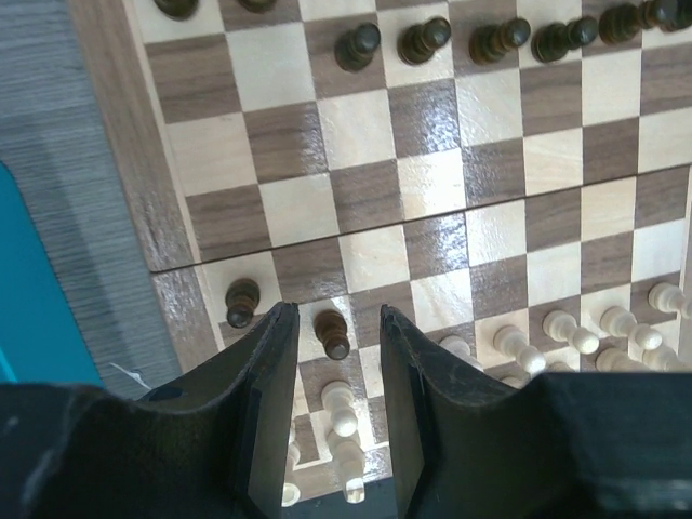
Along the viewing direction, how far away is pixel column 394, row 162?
0.187 m
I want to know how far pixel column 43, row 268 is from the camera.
0.192 m
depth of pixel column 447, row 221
0.199 m
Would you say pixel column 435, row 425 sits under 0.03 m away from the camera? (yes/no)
no
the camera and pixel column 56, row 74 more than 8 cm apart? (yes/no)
yes
